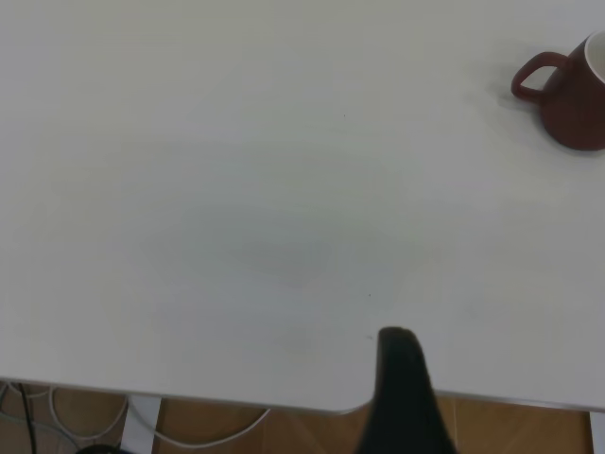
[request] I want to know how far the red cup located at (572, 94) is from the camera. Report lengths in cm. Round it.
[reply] 44cm, roughly.
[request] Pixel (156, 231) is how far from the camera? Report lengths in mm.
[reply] About 439mm.
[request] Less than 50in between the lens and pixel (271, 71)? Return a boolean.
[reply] True
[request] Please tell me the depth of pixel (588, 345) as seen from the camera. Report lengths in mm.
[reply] 433mm or so.
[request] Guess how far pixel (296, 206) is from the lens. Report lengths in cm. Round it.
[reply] Pixel (296, 206) sits about 46cm away.
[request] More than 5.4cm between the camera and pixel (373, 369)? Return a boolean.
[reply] True
